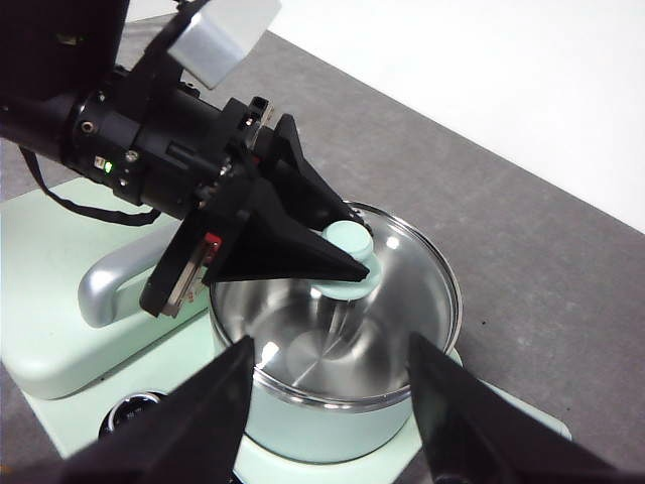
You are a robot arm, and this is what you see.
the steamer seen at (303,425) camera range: 0.255 m.
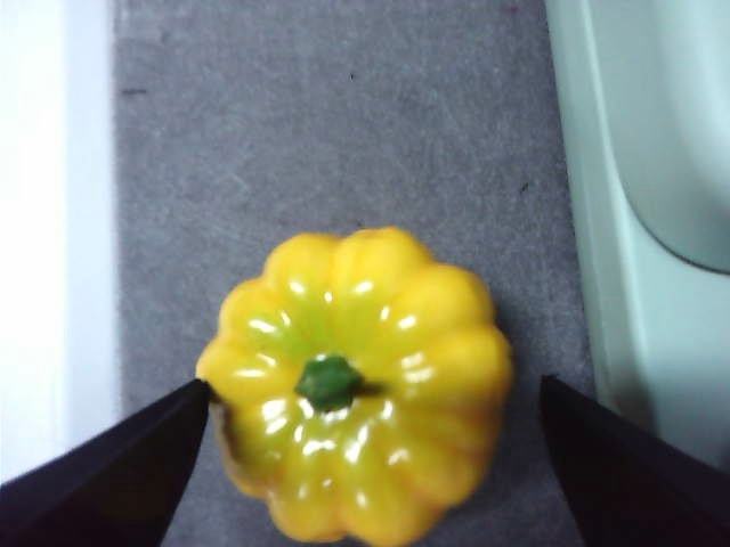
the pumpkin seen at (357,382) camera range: 0.102 m.
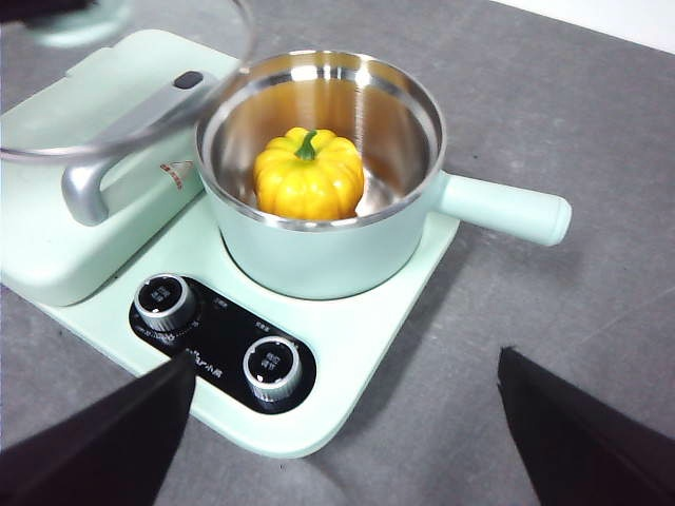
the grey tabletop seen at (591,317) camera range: 0.381 m.
